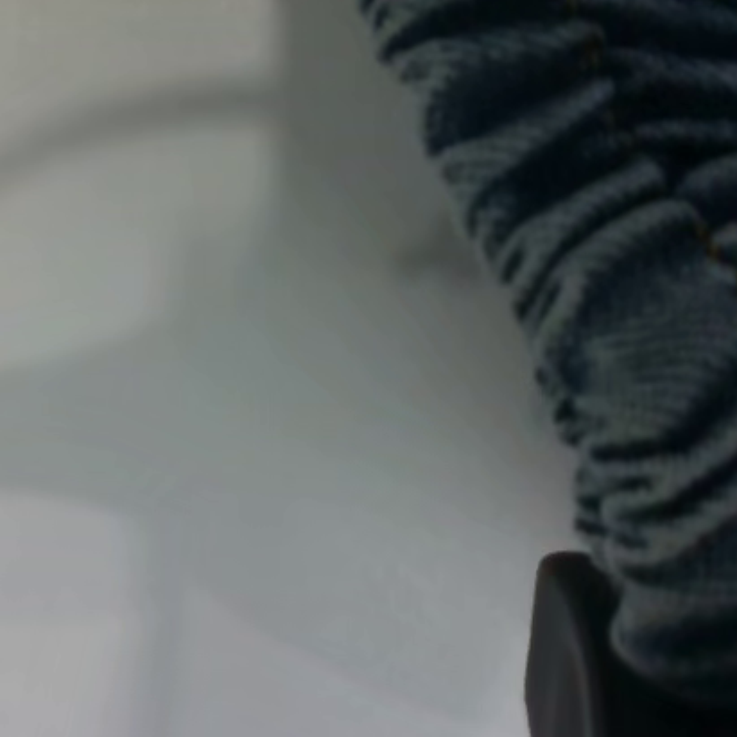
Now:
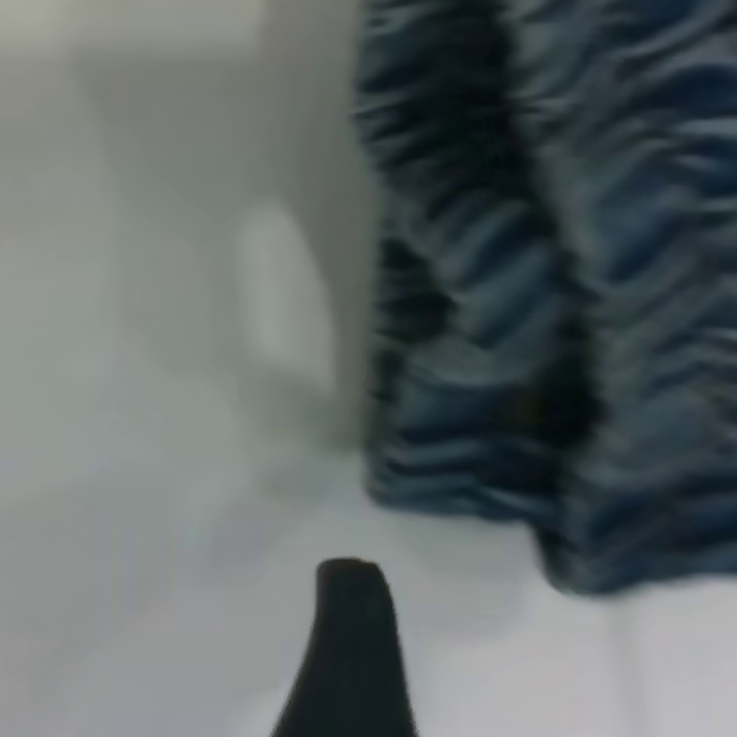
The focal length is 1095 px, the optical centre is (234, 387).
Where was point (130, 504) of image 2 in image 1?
out of view
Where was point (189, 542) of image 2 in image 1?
out of view
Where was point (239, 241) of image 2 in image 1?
out of view
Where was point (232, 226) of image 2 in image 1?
out of view
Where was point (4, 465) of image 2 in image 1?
out of view
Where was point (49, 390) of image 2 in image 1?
out of view
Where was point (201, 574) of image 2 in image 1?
out of view
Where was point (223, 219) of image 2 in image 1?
out of view
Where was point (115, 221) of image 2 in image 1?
out of view
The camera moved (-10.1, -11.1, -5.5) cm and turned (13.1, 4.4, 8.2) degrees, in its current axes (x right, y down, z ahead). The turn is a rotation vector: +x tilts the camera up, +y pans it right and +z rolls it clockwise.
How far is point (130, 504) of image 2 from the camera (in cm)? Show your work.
In image 1: out of view, so can't triangulate
Depth ≈ 29.1 cm
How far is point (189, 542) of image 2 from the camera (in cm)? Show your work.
In image 1: out of view, so can't triangulate
Depth ≈ 29.2 cm
